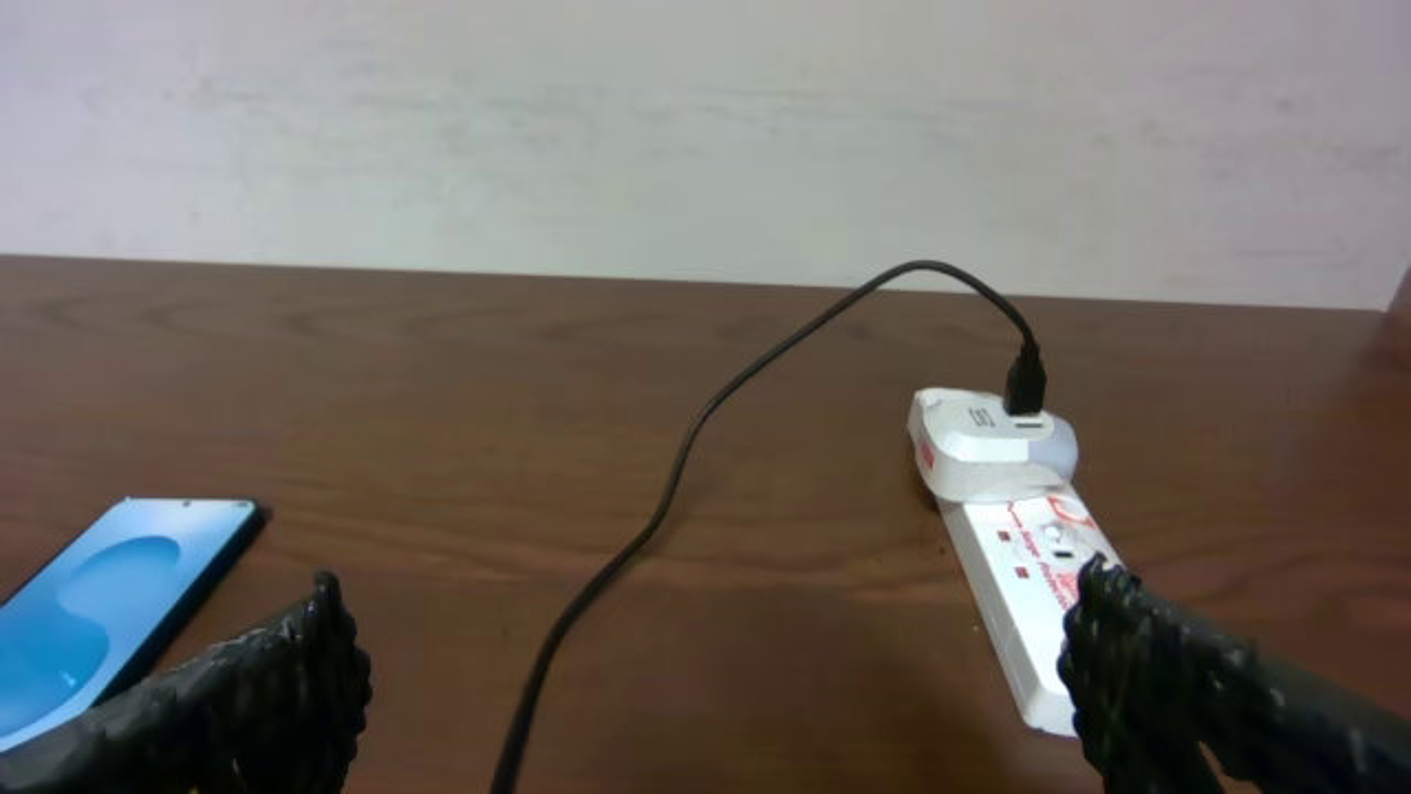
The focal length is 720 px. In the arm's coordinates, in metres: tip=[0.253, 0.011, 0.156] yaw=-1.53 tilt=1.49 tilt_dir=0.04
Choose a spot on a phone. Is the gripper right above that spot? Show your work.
Phone: pixel (95, 616)
Spot straight below the gripper: below the image
Error right in the image: about -0.246 m
Error up in the image: about 0.142 m
Image right, in the arm's axes = (cos(yaw), sin(yaw)) = (cos(-1.53), sin(-1.53)) = (0.041, -0.999)
Image up, in the arm's axes = (-sin(yaw), cos(yaw)) = (0.999, 0.041)
Move = error right * image right + error up * image up = -0.246 * (0.041, -0.999) + 0.142 * (0.999, 0.041) = (0.132, 0.252) m
Goal = tip + move = (0.253, 0.011) + (0.132, 0.252) = (0.385, 0.263) m
Length of the move = sqrt(0.132^2 + 0.252^2) = 0.284 m
Lined up (within 0.02 m)? 0.284 >= 0.02, so no
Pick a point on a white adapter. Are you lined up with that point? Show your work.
White adapter: pixel (997, 459)
Spot straight below the gripper: below the image
Error right in the image: about 0.136 m
Error up in the image: about 0.205 m
Image right, in the arm's axes = (cos(yaw), sin(yaw)) = (cos(-1.53), sin(-1.53)) = (0.041, -0.999)
Image up, in the arm's axes = (-sin(yaw), cos(yaw)) = (0.999, 0.041)
Move = error right * image right + error up * image up = 0.136 * (0.041, -0.999) + 0.205 * (0.999, 0.041) = (0.210, -0.127) m
Goal = tip + move = (0.253, 0.011) + (0.210, -0.127) = (0.463, -0.116) m
Length of the move = sqrt(0.210^2 + (-0.127)^2) = 0.245 m
Lined up (within 0.02 m)? 0.245 >= 0.02, so no
